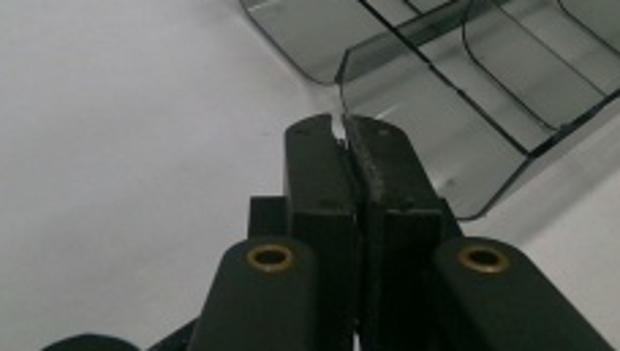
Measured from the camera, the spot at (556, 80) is 22.5 cm away.
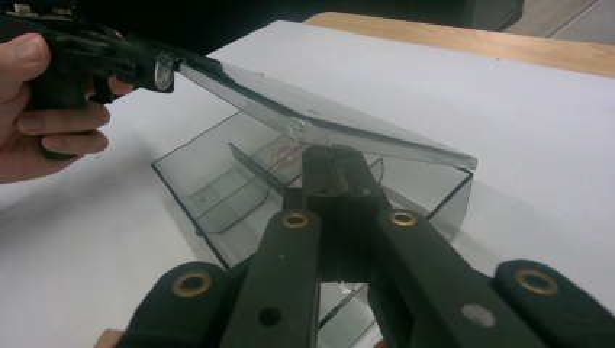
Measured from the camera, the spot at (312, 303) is 5.2 cm away.
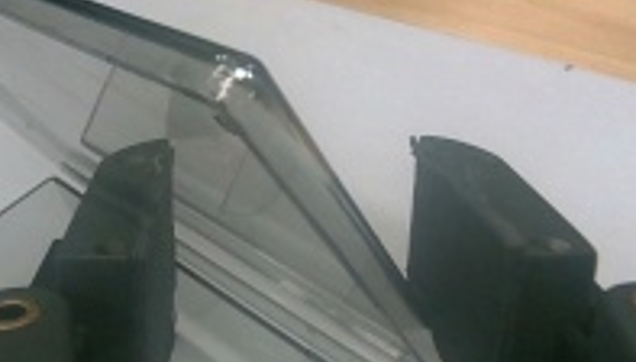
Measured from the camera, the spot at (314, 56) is 36.7 cm away.
